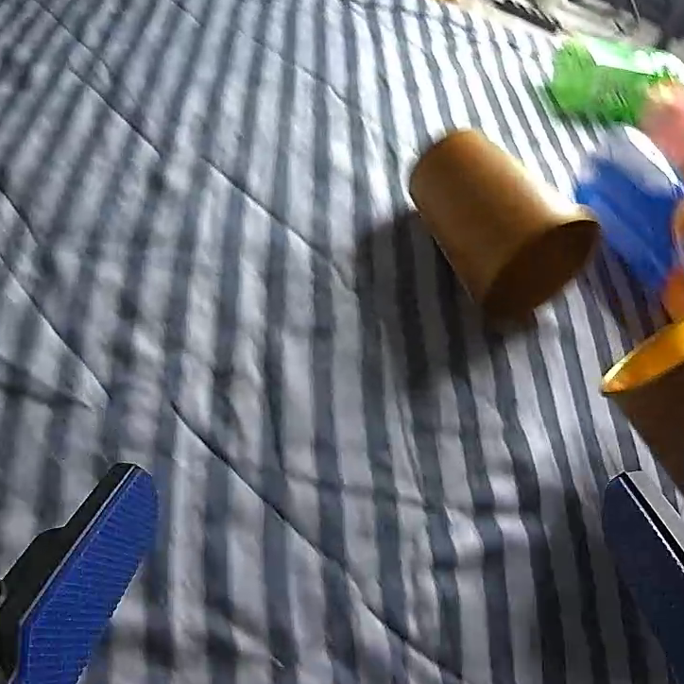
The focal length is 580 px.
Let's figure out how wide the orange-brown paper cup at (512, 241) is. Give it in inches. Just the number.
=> 2.2
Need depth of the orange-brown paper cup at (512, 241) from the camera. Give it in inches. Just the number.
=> 9.6
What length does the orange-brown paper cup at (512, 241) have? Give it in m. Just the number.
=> 0.100
